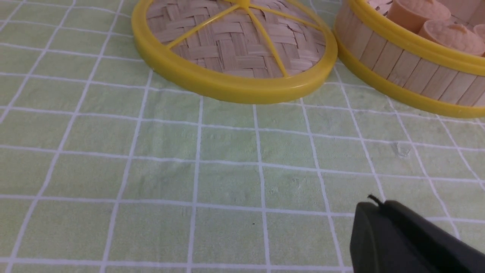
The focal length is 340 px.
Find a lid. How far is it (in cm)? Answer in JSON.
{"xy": [263, 43], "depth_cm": 32.9}
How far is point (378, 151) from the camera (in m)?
0.297
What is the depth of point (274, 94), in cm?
30.7
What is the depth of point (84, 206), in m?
0.214
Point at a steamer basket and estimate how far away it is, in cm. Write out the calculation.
Location: (430, 76)
Endpoints: (394, 98), (423, 38)
Apparent span = sqrt((423 - 394)^2 + (98 - 38)^2) = 67 px
Actual span ≈ 6.4 cm
Depth = focal length * actual span / apparent span = 340 * 6.4 / 67 = 32.5 cm
